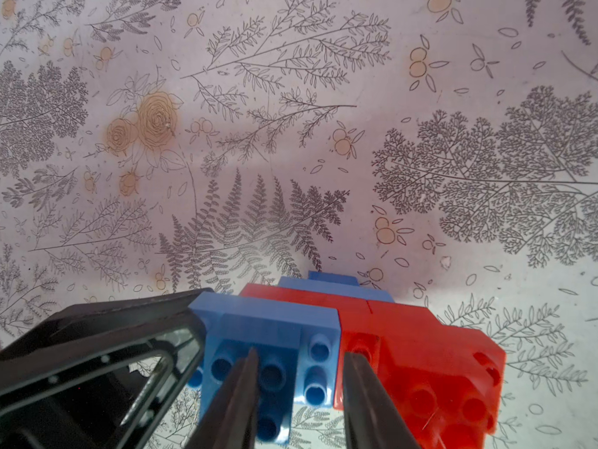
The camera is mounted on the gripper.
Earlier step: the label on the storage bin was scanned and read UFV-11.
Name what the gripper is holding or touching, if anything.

A blue toy brick

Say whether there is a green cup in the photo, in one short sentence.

No, there is no green cup in the photo.

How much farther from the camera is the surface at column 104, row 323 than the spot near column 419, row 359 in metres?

0.025

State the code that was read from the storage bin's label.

UFV-11

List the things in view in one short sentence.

Blue and red toy bricks, a black gripper, and a light surface printed with plants are in view.

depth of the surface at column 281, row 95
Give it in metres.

0.197

